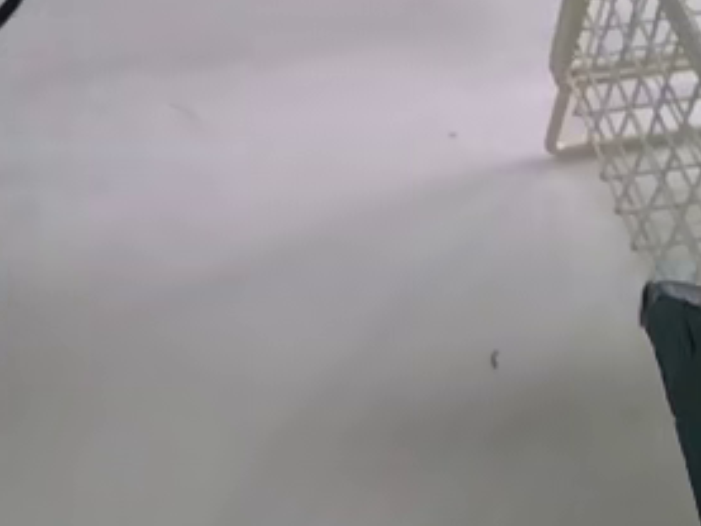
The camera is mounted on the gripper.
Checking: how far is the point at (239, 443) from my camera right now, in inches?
Measured from the camera, the point at (239, 443) is 11.1in away.
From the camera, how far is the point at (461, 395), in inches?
From where the picture was taken, the point at (461, 395) is about 11.4in away.
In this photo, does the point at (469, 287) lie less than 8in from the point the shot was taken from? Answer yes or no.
no
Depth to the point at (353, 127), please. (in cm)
From where the picture was taken, the point at (353, 127) is about 34.7cm away.
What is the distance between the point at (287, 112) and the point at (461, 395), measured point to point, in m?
The estimated distance from the point at (461, 395) to the point at (287, 112) is 0.123m.
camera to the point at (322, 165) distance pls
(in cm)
The point at (322, 165) lies at roughly 33.8cm from the camera.
